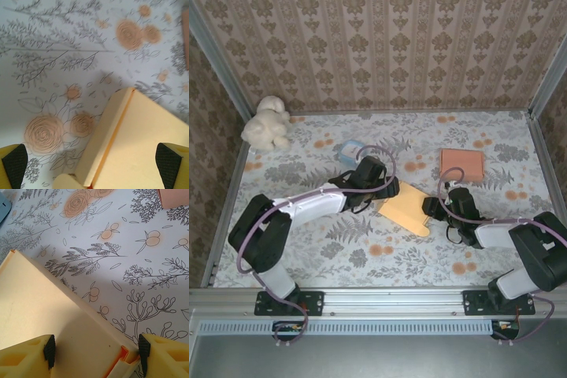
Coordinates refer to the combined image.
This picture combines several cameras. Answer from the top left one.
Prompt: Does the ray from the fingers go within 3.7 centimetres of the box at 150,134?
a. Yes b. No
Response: b.

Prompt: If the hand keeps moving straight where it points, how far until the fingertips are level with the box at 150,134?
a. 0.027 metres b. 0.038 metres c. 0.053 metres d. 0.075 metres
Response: c.

